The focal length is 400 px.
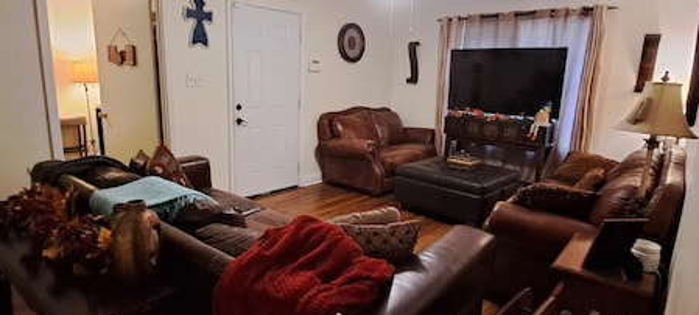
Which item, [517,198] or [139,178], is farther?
[517,198]

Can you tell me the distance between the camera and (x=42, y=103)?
2.69 m

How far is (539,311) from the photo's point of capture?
133 cm

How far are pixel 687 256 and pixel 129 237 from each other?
159cm

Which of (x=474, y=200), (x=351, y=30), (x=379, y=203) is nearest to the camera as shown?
(x=474, y=200)

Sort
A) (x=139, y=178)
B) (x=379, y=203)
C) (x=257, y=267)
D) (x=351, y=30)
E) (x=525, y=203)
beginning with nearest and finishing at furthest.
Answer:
1. (x=257, y=267)
2. (x=139, y=178)
3. (x=525, y=203)
4. (x=379, y=203)
5. (x=351, y=30)

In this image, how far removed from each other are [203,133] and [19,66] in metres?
1.42

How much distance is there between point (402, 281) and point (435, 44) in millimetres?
4523

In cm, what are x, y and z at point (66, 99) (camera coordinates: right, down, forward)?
(-394, -81, 549)

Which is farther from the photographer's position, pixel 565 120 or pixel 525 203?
pixel 565 120

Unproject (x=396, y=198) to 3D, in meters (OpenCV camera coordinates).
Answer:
(0.47, 0.41, 4.03)

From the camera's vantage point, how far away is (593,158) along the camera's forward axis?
3.59 m

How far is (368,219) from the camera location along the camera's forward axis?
157cm

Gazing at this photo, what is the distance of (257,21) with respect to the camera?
154 inches

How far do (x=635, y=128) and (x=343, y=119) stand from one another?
321cm

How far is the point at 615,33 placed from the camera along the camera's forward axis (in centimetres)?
406

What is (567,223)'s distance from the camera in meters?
2.07

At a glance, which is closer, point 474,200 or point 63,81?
point 474,200

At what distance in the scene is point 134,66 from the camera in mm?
3628

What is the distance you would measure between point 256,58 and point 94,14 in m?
1.76

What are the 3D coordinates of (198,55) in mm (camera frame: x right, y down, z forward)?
(-1352, -915, 3537)

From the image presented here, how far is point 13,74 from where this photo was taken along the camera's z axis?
2545mm

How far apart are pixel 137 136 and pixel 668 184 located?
3977 mm
